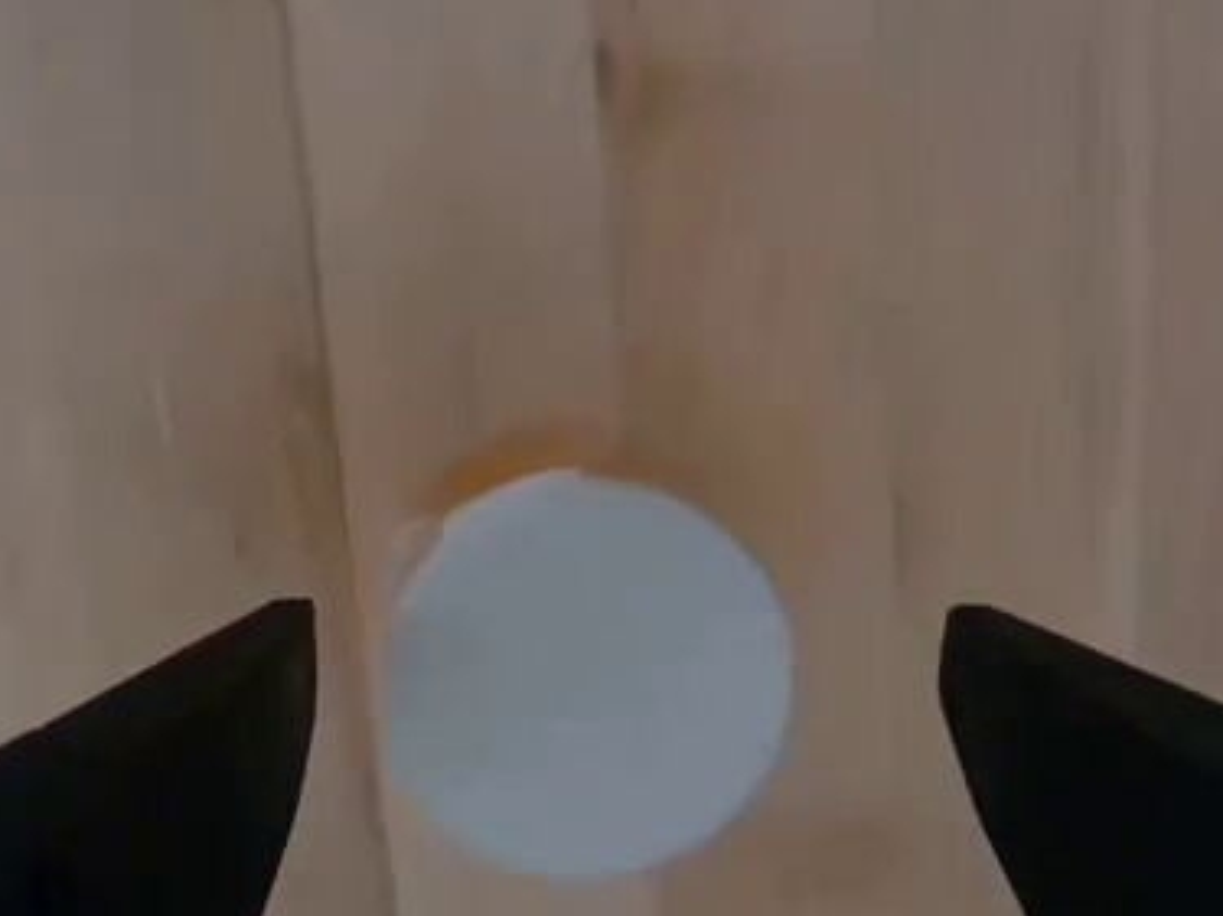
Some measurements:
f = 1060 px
Query: How wide is the white cap seen at x=588, y=669 from the gripper's point of view, in inches? Say it as you would aloud.
Result: two inches
Query: What's the z-distance of the white cap seen at x=588, y=669 from the camera, in inches? Say it as you would aloud.
Result: five inches
